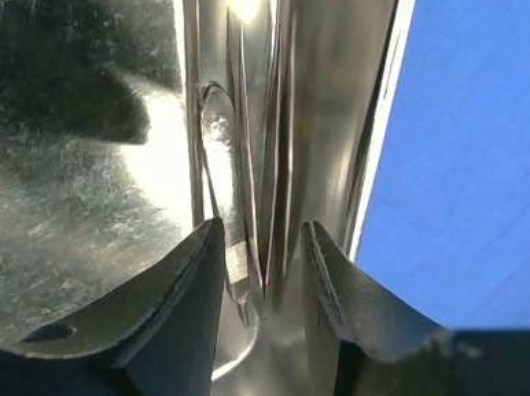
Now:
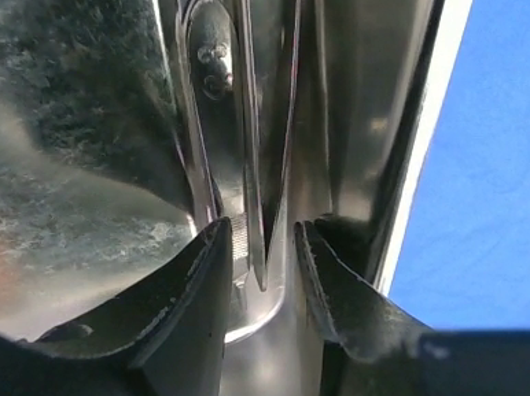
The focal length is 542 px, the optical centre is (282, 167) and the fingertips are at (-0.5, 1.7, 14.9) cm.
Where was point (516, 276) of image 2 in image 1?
[450, 305]
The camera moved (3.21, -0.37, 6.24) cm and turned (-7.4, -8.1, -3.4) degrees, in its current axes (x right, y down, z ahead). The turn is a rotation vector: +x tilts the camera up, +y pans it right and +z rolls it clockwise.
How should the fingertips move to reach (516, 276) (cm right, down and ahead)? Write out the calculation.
In image 1: (450, 305)
Lens distortion: small
Without the rotation = (450, 305) rotated by (7.4, 8.1, 3.4) degrees = (526, 250)
Disparity in y = 250 - 276 = -26 px
Pixels from centre = 250 - 167 = 83 px
Depth = (focal length × move down - pixels from centre × move ahead) / disparity = (542 × (-0.37) - 83 × 6.24) / (-26) = (-200.54 - 517.92) / (-26) = -718.46 / (-26) = 27.6 cm
Right of the camera = (x - centre x) × depth / focal length = (516 - 282) × 27.6 / 542 = 11.9 cm
Down from the camera = (y - centre y) × depth / focal length = (276 - 167) × 27.6 / 542 = 5.6 cm
Offset = (right, down, depth) - fingertips = (11.9, 5.6, 27.6) - (-0.5, 1.7, 14.9) = (12.4, 3.9, 12.7) cm
Between the fingers? no
